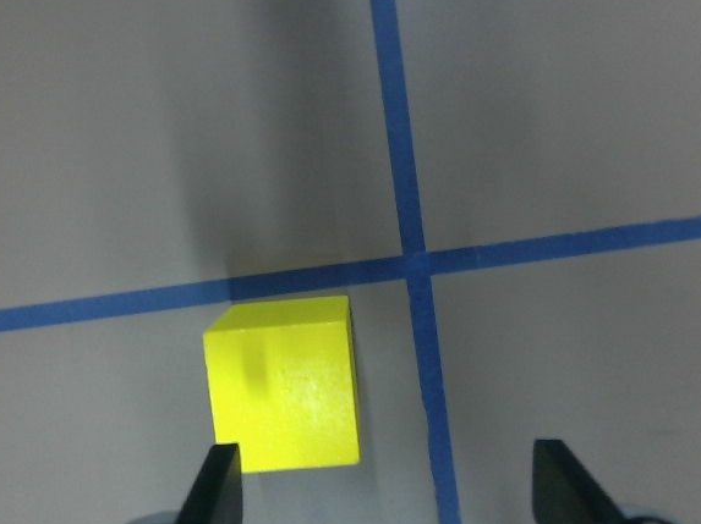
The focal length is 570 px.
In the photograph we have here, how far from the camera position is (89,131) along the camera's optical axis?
0.761ft

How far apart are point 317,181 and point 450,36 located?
7.8cm

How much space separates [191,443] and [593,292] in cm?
18.3

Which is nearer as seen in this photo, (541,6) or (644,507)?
(541,6)

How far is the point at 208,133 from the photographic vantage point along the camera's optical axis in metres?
0.232

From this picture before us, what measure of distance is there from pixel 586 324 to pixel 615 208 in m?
0.049

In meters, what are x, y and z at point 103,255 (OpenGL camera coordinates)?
(-0.104, 0.003, -0.238)

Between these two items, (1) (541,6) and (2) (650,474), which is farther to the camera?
(2) (650,474)

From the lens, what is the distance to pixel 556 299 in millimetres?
238

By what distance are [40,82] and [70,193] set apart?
0.047 metres

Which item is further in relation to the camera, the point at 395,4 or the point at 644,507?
the point at 644,507

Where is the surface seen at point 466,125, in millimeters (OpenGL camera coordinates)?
(47, 55, -230)

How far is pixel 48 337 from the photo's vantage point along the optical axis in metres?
0.242

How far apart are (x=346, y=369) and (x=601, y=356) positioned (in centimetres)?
11.7

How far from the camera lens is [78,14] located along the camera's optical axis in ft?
0.743

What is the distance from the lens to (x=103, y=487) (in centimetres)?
25.0

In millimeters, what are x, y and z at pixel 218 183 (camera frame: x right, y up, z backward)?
(-55, 32, -234)

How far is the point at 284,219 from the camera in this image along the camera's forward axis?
23.5 cm

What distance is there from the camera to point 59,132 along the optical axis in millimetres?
232

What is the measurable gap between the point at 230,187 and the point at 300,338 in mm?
78

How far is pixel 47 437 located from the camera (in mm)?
247
